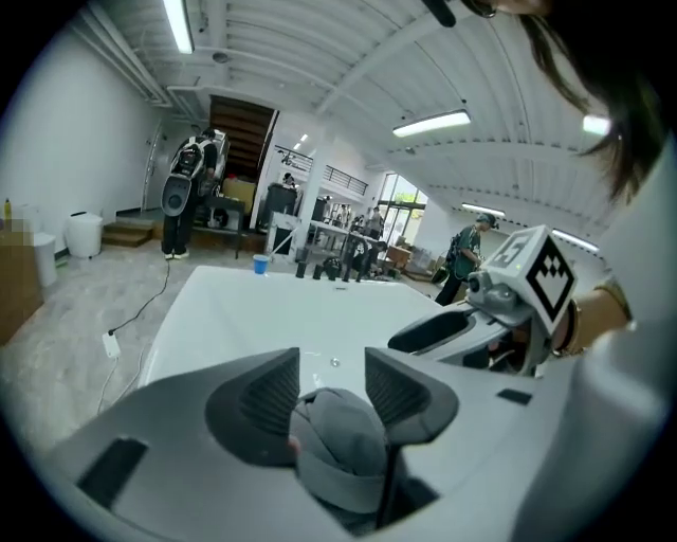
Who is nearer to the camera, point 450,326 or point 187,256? point 450,326
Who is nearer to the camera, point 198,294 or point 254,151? point 198,294
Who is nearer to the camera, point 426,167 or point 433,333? point 433,333
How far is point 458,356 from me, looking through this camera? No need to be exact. 10 centimetres
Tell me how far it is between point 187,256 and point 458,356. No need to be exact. 263 centimetres
